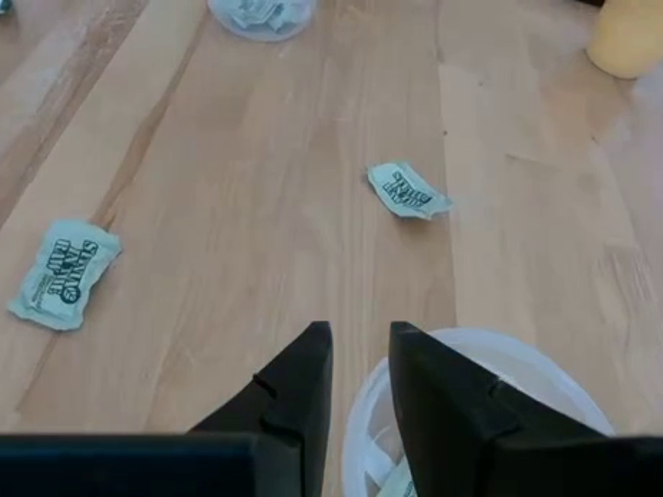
Prompt: If the picture were reflected across its vertical centre line, is the mug then to the left or right of the pale green sachet seen at (79, 248)? Answer in JSON.
Response: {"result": "left"}

Prompt: If the pale green sachet seen at (79, 248) were stacked directly on top of the mug, which way would the pale green sachet seen at (79, 248) have to shift sideways in the image: right or left? Answer in JSON.
Response: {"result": "right"}

Prompt: With only the camera's flash lighting them and equally reflective surfaces, which should I tell someone will look brighter, the mug or the pale green sachet seen at (79, 248)? Answer in JSON.
Response: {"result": "the pale green sachet"}

